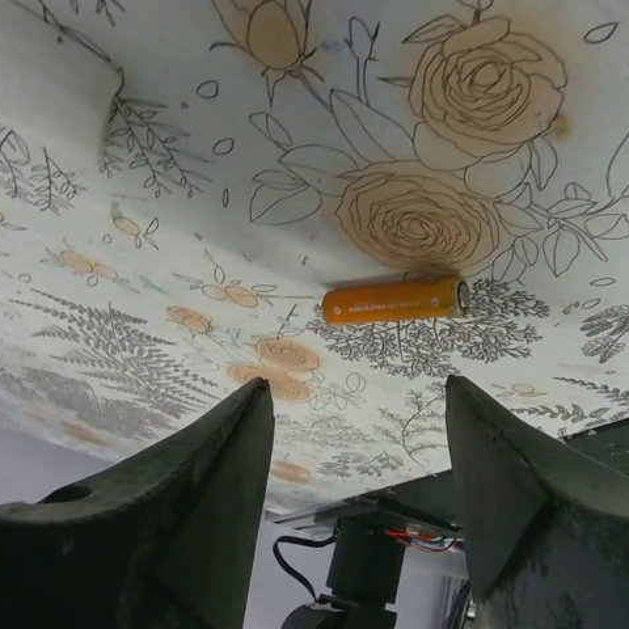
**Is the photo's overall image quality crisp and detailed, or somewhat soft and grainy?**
Somewhat soft and grainy

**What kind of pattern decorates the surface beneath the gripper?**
It has a pattern of outlined flowers and leaves on a pale background.

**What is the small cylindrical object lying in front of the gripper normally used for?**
It is normally used to supply electrical power to small devices.

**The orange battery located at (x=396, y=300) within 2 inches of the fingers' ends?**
yep

